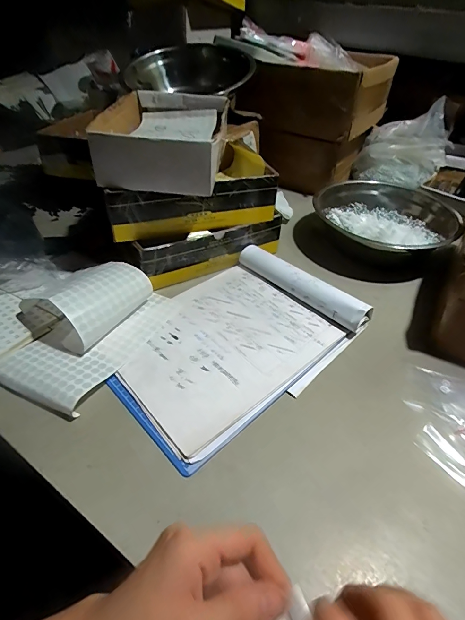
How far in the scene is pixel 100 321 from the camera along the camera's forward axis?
433 mm

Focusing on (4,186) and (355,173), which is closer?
(4,186)

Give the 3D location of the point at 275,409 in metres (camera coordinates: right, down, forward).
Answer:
(0.049, 0.112, 0.404)

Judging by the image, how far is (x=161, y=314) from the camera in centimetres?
49.7

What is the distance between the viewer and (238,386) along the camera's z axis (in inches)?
16.43

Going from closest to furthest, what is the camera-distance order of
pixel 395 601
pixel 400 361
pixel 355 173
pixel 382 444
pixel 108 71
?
pixel 395 601 → pixel 382 444 → pixel 400 361 → pixel 355 173 → pixel 108 71

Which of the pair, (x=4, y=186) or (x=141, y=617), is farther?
(x=4, y=186)

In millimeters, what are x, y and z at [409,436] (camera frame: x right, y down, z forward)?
(193, 138, 389)

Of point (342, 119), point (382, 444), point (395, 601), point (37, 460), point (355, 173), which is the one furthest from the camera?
point (355, 173)

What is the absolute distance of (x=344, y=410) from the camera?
41.2 centimetres

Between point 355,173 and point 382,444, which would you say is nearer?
point 382,444

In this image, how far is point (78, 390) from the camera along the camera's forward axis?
1.252 feet

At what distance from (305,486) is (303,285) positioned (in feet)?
0.853

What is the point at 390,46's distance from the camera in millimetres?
793

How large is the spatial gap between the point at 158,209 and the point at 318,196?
316mm

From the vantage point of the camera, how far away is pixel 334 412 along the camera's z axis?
1.348 feet

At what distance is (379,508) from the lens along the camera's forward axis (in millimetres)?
341

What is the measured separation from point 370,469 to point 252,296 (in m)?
0.268

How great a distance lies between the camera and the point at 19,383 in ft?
1.282

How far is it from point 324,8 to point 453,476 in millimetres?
921

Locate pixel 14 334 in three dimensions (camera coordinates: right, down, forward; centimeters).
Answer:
(-27.2, 3.0, 44.7)

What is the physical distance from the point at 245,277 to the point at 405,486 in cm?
34.0

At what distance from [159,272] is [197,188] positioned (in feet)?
0.458
